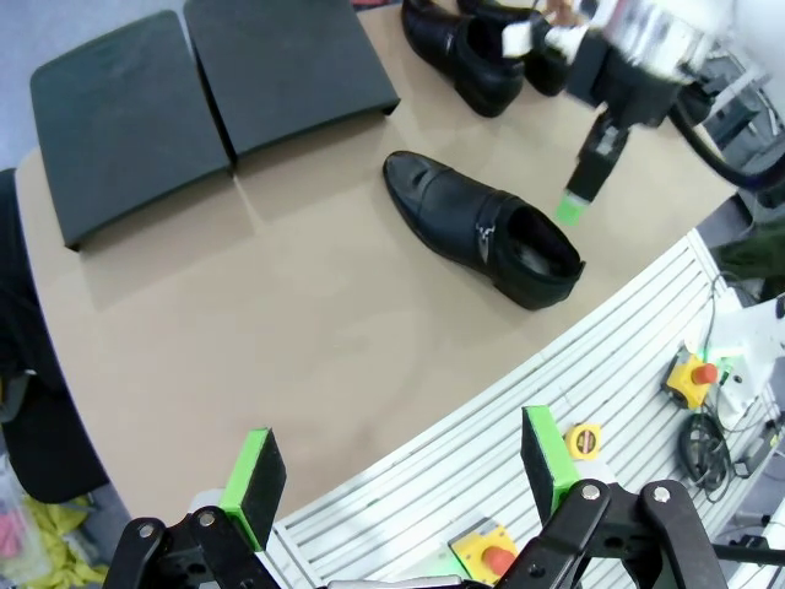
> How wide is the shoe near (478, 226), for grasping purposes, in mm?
My estimate is 98 mm.
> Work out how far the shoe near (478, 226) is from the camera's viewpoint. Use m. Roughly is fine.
Maybe 0.48 m.
